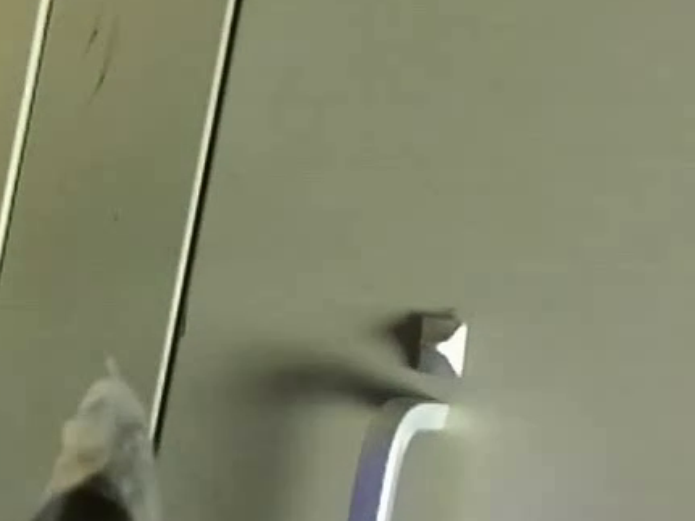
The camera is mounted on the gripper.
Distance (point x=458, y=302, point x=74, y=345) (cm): 14.0
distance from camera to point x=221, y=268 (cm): 37.1
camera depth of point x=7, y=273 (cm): 41.5
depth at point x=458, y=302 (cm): 33.0
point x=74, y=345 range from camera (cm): 39.6
